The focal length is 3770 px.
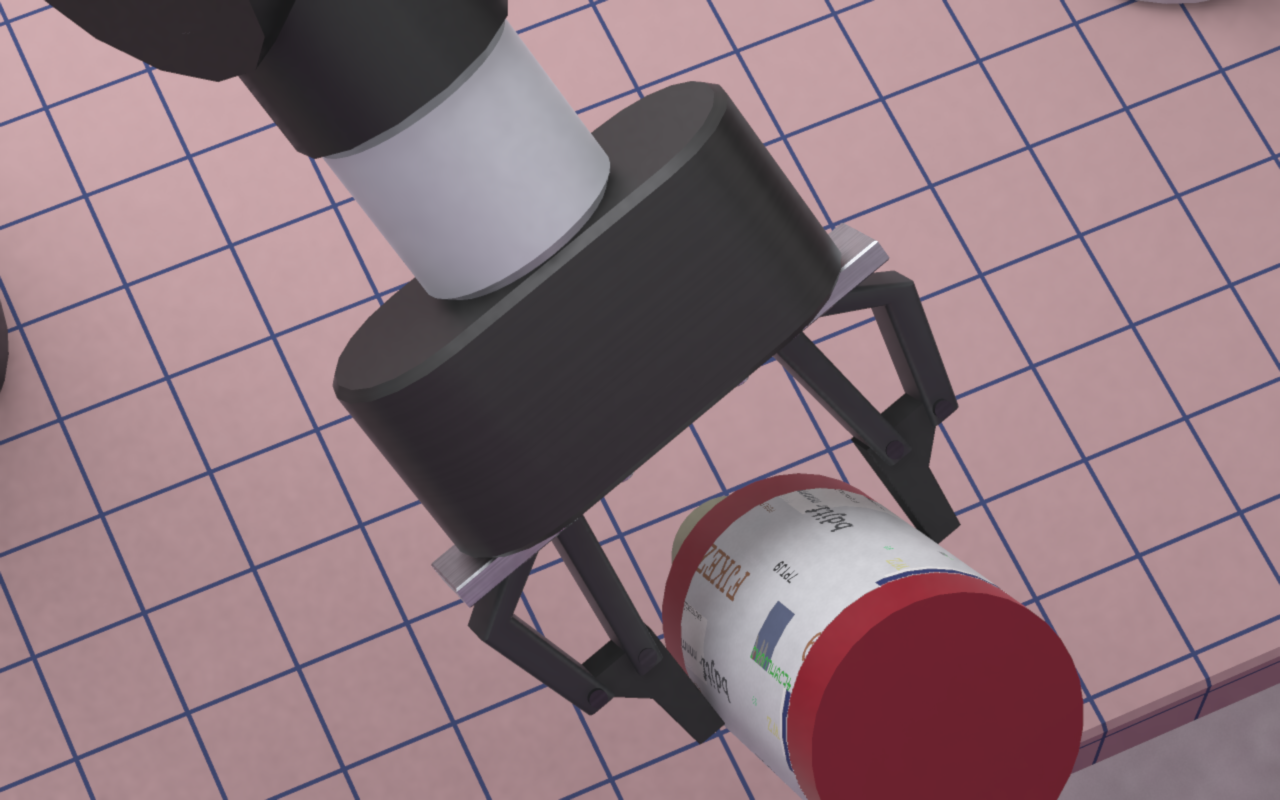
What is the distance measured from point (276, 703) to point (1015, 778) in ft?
0.94

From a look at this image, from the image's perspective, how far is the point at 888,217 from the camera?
1131 millimetres

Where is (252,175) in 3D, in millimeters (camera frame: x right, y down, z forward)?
(-117, -68, 1133)

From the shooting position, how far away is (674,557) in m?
0.96

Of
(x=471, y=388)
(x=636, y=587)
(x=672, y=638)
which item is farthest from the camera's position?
(x=636, y=587)

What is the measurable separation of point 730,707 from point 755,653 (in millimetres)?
23

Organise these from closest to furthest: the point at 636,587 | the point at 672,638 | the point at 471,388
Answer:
1. the point at 471,388
2. the point at 672,638
3. the point at 636,587

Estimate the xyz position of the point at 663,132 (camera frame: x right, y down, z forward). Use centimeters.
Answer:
(0.5, -6.0, 84.6)

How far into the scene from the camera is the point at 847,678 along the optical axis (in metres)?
0.82

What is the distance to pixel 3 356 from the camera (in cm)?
109.1

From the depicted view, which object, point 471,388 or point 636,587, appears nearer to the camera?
point 471,388

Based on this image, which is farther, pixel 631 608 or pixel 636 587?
pixel 636 587

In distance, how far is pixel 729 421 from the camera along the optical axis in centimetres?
110.0

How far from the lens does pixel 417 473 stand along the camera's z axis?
2.761ft

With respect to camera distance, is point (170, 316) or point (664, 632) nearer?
point (664, 632)

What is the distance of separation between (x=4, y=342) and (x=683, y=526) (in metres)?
0.24

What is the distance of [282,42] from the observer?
0.80 m

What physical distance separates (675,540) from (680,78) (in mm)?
236

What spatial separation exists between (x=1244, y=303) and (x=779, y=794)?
0.691 feet

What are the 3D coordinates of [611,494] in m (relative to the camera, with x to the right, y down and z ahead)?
(-0.008, 0.027, 1.089)

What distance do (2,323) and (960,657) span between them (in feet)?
1.22

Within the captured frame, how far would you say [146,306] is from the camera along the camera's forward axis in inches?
43.80

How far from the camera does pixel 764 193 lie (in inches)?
33.18
